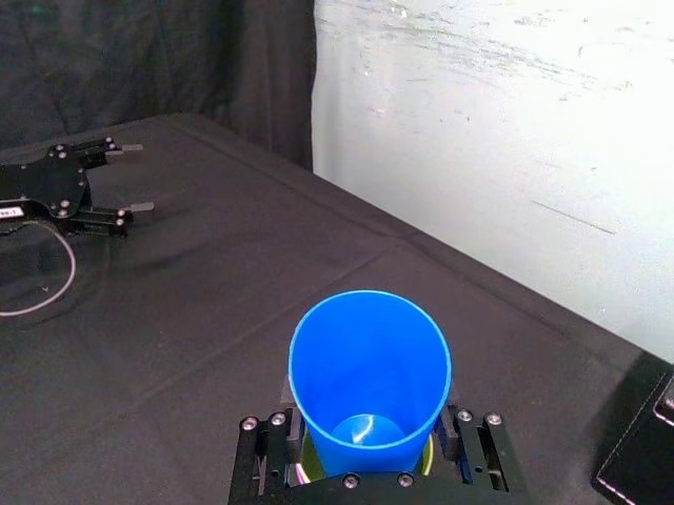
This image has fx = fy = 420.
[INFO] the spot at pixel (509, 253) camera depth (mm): 725
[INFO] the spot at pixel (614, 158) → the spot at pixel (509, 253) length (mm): 231
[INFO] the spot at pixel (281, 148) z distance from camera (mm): 911
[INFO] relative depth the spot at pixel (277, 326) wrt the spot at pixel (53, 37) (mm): -275
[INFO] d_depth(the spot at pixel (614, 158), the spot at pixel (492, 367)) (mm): 200
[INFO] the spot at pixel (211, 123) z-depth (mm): 777
